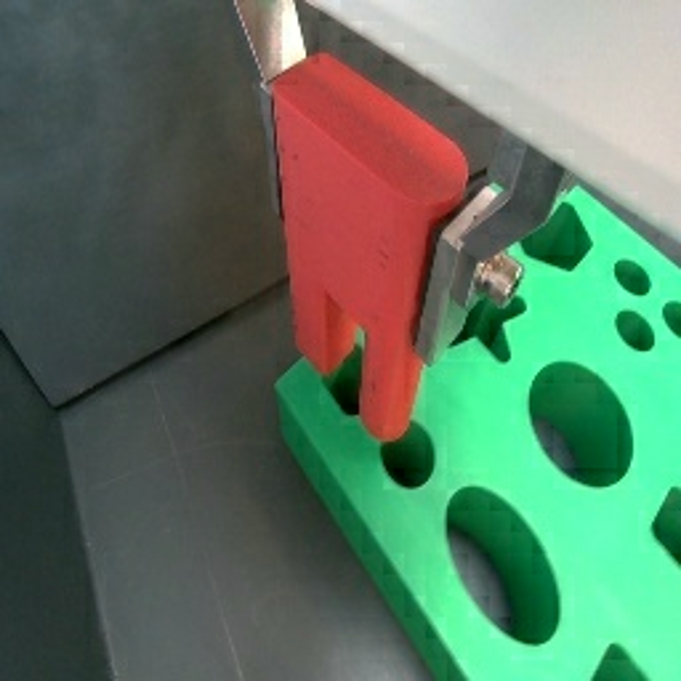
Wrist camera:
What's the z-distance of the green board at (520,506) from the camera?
19.1 centimeters
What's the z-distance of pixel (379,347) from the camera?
14.9 centimeters
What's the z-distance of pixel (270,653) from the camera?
20.6 centimeters
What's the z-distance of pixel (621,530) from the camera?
18.8 centimeters
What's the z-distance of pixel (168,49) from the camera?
24.4 centimeters
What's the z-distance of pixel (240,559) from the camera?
22.3 centimeters
